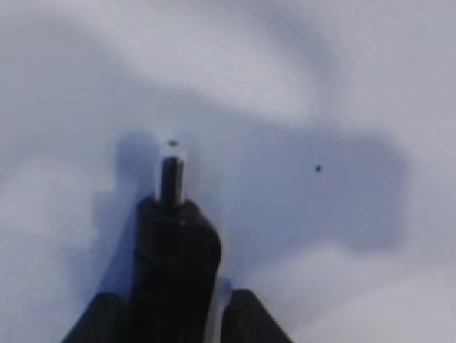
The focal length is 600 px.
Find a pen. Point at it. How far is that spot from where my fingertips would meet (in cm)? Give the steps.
Where the fingertips would meet: at (168, 310), depth ≈ 12.1 cm
Pen: at (176, 241), depth ≈ 10.5 cm
Ahead = object depth - fingertip depth = 10.5 - 12.1 = -1.6 cm
Right of the fingertips ≈ 0.2 cm
Down from the fingertips ≈ -1.6 cm
Distance = √(ahead² + right² + down²) = √((-1.6)² + 0.2² + (-1.6)²) = 2.3 cm
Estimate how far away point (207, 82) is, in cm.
10.2
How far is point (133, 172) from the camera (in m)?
0.107
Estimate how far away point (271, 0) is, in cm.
9.8
